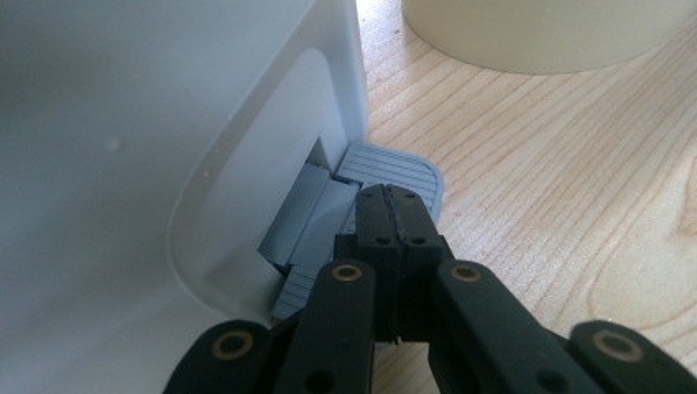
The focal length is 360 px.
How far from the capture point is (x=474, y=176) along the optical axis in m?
0.132

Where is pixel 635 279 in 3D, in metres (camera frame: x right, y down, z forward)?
(0.085, 0.025, 0.105)

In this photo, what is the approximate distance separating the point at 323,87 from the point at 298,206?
3.4cm

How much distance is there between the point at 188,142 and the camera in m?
0.063

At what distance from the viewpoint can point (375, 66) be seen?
17.0cm

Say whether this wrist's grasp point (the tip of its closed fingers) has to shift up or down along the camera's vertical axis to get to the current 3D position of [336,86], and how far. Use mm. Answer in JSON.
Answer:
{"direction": "up", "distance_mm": 40}

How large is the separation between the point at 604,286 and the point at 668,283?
17 mm

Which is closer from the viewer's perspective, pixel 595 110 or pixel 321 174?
pixel 321 174

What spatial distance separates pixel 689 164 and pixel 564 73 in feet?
0.181

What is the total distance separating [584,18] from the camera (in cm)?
12.4

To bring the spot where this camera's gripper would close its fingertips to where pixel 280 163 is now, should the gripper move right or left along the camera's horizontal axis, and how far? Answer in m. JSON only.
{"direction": "left", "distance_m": 0.027}

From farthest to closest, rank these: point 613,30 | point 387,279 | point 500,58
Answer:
point 500,58
point 613,30
point 387,279

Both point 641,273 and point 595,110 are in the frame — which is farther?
point 595,110

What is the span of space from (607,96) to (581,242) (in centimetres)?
6.5

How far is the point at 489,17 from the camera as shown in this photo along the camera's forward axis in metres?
0.137

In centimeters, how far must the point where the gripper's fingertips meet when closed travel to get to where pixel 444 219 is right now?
2.7

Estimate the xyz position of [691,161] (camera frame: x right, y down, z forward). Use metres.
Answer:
(0.115, -0.012, 0.119)

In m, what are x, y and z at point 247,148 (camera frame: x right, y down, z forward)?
(-0.022, -0.011, 0.077)

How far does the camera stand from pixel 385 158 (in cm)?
12.1

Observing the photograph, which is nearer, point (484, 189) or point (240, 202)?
point (240, 202)

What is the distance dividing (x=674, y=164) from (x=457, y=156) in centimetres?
7.1

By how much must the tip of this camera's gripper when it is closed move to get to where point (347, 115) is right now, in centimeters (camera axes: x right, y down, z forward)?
(-1.0, -3.5, 0.5)

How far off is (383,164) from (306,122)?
0.032 metres

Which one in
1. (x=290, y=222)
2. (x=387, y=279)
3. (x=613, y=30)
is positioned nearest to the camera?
(x=387, y=279)

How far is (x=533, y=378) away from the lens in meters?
0.044

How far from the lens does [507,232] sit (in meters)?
0.120

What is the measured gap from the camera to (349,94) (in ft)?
0.371
